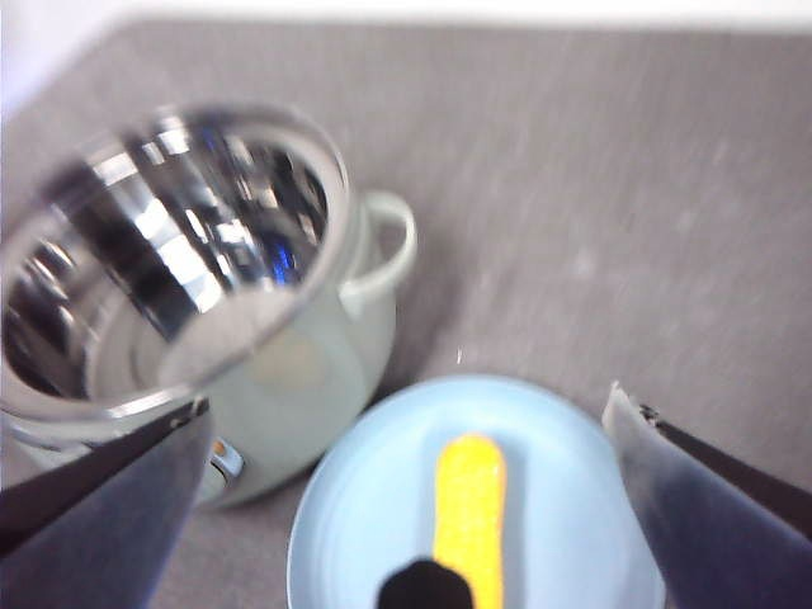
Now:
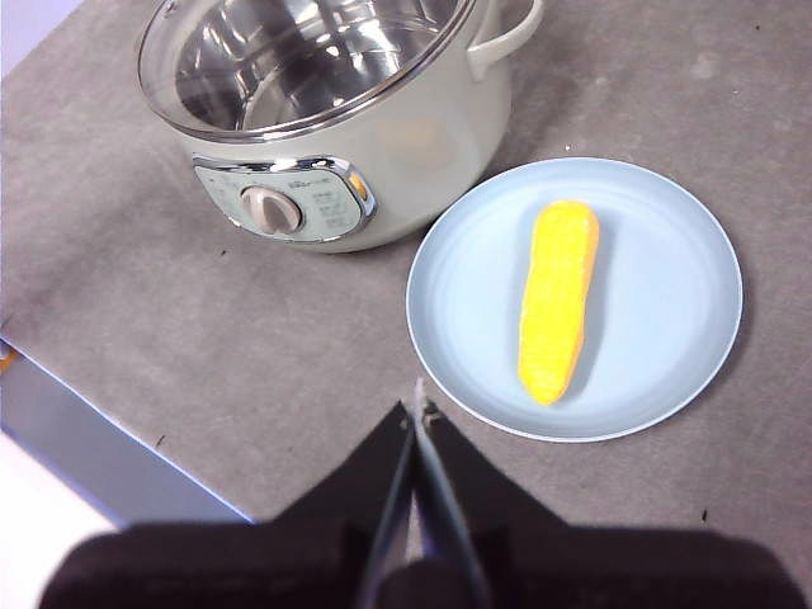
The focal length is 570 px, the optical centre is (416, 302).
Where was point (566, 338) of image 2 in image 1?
out of view
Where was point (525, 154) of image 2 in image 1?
[416, 363]
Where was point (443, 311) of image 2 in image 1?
[335, 580]
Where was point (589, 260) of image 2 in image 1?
[498, 513]
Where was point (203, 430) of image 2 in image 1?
out of view
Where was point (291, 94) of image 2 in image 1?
[149, 311]
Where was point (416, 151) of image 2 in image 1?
[289, 400]
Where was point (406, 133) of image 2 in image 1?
[274, 387]
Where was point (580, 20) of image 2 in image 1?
[460, 214]
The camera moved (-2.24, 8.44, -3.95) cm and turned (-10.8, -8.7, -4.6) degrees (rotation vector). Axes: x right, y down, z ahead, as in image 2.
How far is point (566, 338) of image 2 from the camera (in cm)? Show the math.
Match in image 1: out of view, so can't triangulate
Depth by eye ≈ 32.7 cm
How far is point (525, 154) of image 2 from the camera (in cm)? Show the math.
Match in image 1: (416, 363)
Lens distortion: small
Corrected for the turn = (416, 363) rotated by (10.8, 8.7, 4.6) degrees = (503, 259)
Disparity in y = 259 − 154 = 105 px
Pixels from centre = 259 − 302 = -43 px
Depth = (focal length × move down − pixels from centre × move ahead) ÷ disparity = (570 × 8.44 − (-43) × (-3.95)) ÷ 105 = (4810.8 − 169.85) ÷ 105 = 4640.95 ÷ 105 = 44.2 cm
